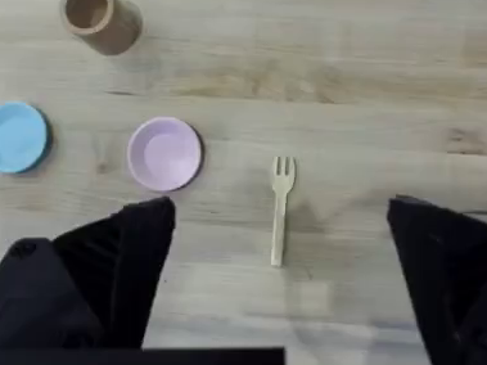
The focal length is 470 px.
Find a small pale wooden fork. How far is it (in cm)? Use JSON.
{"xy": [282, 208], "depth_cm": 48.8}
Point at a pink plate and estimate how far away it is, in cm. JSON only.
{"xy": [166, 154], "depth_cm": 50.1}
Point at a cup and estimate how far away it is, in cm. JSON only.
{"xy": [99, 16], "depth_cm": 49.8}
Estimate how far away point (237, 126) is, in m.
0.50
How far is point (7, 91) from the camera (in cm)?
53.0
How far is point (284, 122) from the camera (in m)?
0.50
